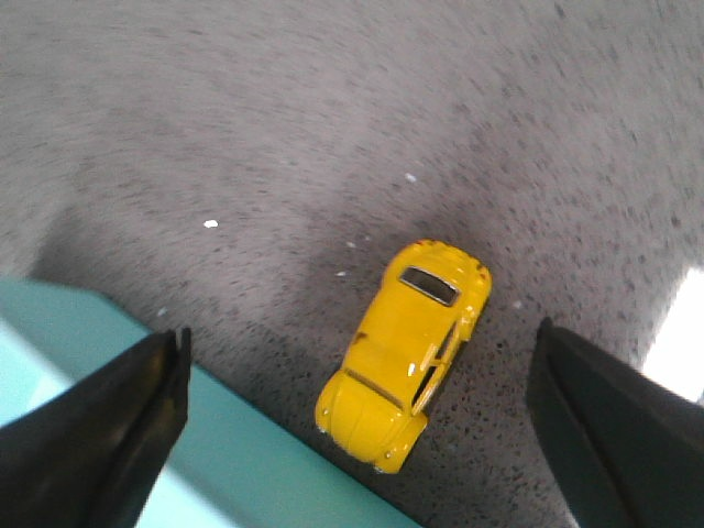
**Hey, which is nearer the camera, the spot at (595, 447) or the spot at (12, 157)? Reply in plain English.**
The spot at (595, 447) and the spot at (12, 157) differ in depth, and the closer of them is the spot at (595, 447).

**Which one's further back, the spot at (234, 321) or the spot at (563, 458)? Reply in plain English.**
Of the spot at (234, 321) and the spot at (563, 458), the one sitting further away is the spot at (234, 321).

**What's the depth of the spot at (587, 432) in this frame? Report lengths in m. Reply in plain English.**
The spot at (587, 432) appears at a camera distance of 0.086 meters.

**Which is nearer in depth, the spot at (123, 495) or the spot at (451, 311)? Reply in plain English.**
Between the spot at (123, 495) and the spot at (451, 311), the one closer to the camera is the spot at (123, 495).

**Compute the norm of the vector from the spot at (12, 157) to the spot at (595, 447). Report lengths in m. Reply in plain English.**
Between the spot at (12, 157) and the spot at (595, 447), the distance is 0.405 meters.

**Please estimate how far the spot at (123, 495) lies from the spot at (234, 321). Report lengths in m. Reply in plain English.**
The straight-line distance between the spot at (123, 495) and the spot at (234, 321) is 0.216 meters.

